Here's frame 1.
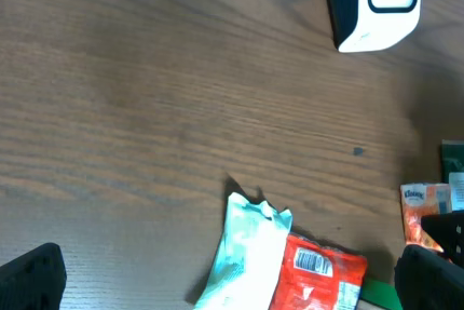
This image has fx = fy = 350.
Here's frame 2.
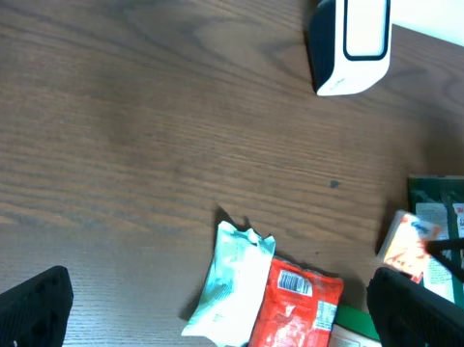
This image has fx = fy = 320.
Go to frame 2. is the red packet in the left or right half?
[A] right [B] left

[A]

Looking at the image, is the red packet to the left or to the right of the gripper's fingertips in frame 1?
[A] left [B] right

[B]

